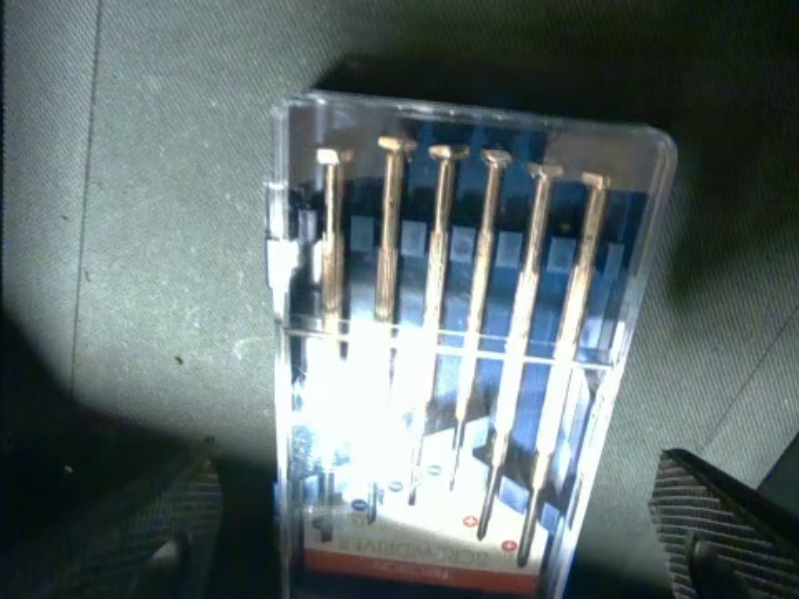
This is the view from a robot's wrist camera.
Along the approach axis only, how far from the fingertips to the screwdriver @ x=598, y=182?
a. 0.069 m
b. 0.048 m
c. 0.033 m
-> c
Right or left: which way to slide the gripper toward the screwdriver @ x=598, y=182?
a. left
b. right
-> b
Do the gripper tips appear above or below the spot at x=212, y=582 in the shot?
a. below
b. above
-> b
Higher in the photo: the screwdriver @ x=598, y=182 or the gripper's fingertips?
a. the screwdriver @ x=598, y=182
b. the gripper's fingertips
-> a
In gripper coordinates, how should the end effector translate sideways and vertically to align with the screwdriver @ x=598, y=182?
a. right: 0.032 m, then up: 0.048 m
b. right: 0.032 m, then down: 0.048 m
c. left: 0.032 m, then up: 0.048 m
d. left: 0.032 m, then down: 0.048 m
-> a
